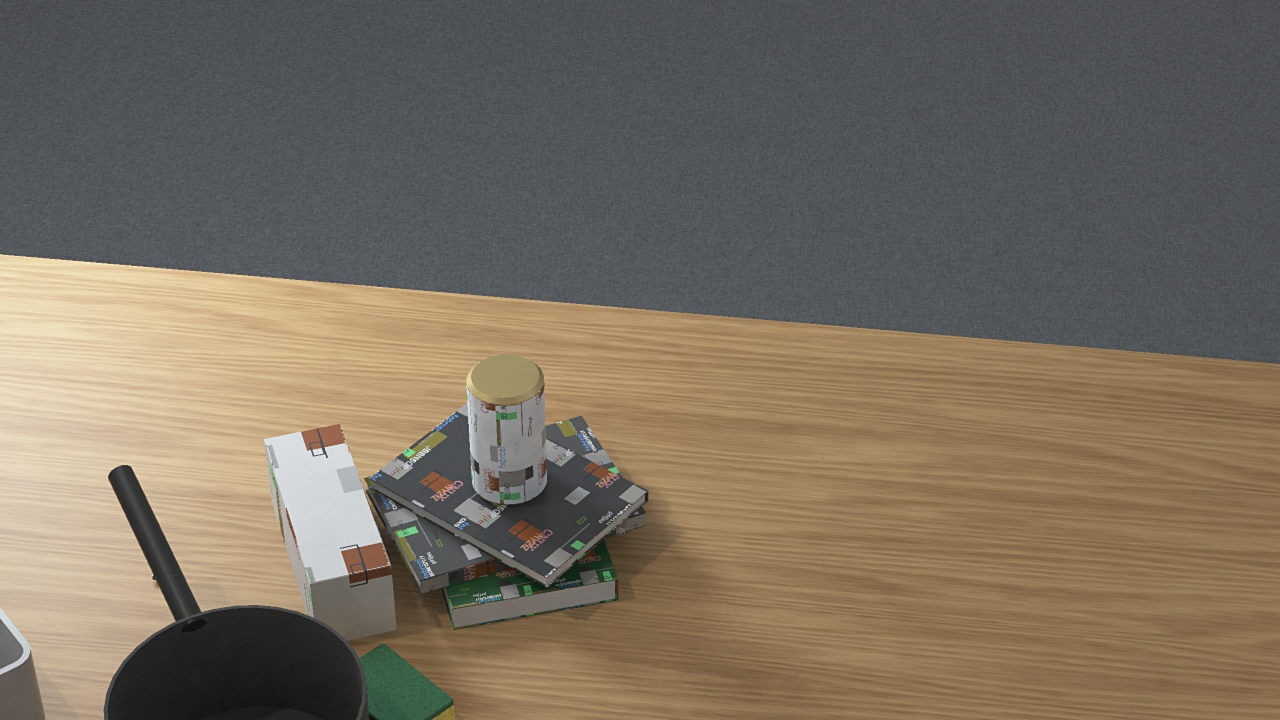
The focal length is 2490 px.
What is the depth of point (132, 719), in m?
1.96
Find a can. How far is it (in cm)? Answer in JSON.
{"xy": [507, 429], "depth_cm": 210.4}
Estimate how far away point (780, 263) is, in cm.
403.0
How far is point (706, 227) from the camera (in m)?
4.11
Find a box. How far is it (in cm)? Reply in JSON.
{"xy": [330, 532], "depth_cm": 210.4}
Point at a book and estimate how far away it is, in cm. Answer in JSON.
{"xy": [511, 530], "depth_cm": 213.9}
